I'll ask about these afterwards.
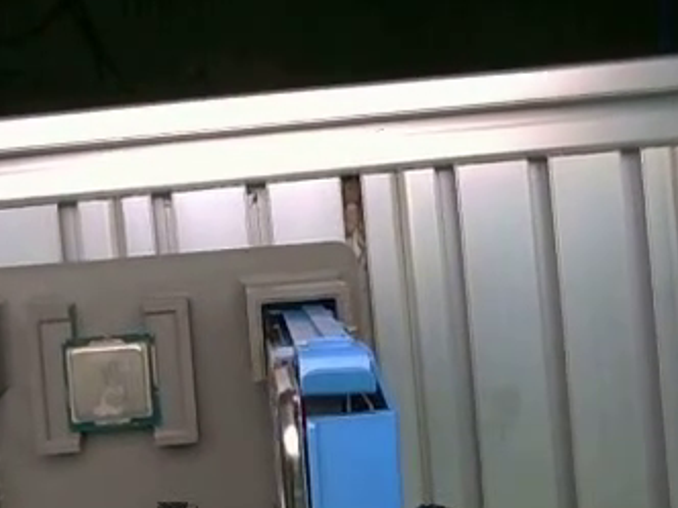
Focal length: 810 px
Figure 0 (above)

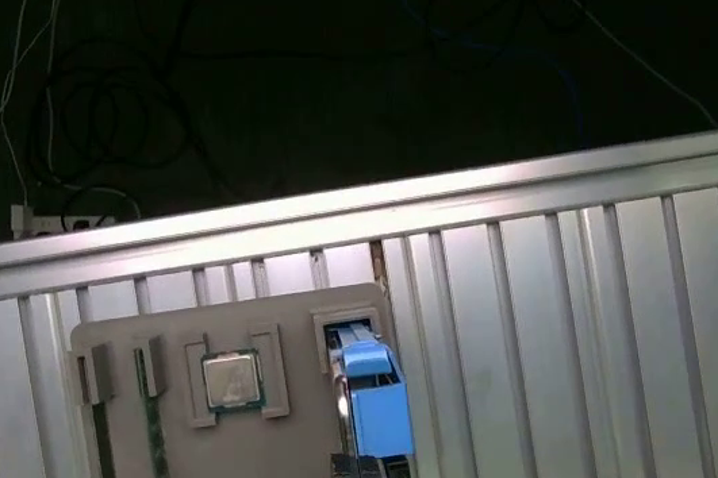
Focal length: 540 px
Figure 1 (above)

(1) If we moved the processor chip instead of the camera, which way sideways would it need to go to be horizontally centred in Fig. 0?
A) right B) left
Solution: A
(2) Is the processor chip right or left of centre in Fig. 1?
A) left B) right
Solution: A
